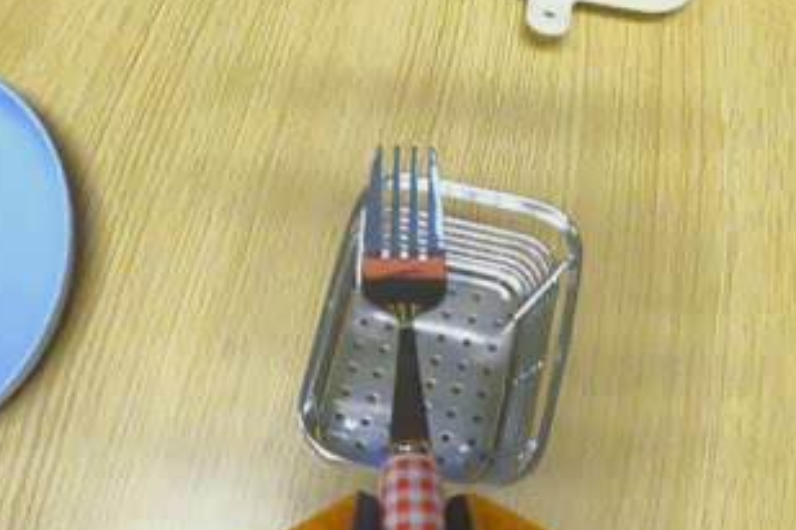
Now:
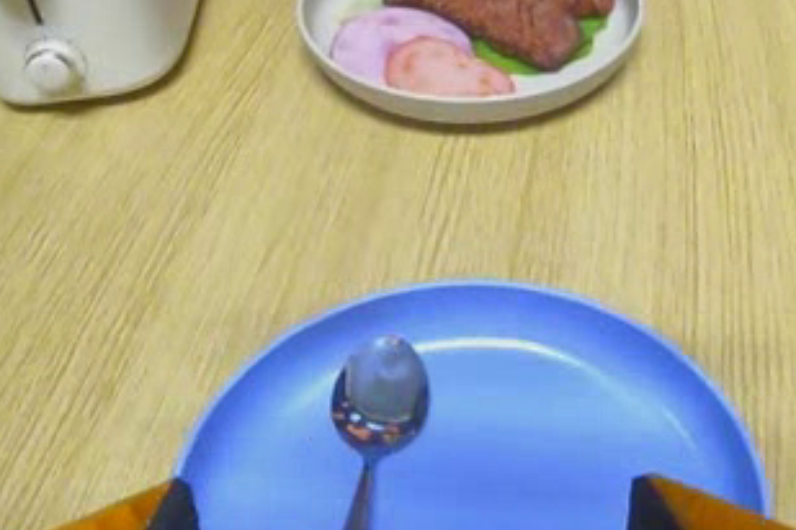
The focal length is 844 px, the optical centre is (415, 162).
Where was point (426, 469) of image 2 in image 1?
out of view
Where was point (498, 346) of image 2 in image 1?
out of view
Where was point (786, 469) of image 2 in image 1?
[141, 240]
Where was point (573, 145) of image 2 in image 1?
out of view
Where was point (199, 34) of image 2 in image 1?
out of view
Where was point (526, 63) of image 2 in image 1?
out of view
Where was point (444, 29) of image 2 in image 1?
out of view
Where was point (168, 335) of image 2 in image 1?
out of view
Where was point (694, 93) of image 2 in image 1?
out of view
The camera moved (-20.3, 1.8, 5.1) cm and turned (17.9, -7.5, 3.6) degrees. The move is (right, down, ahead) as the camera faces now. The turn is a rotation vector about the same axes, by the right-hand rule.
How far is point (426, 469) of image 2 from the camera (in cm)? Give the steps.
Same point in image 1: out of view, so can't triangulate
Depth by eye ≈ 28.4 cm
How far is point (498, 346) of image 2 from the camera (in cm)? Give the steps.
Same point in image 1: out of view, so can't triangulate
Depth by eye ≈ 31.9 cm
